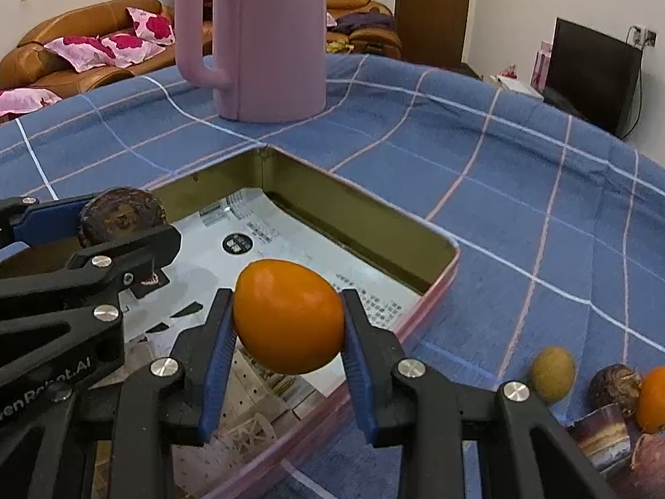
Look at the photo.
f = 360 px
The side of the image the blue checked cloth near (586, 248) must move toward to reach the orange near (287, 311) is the left.
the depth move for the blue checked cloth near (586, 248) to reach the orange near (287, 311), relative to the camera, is closer
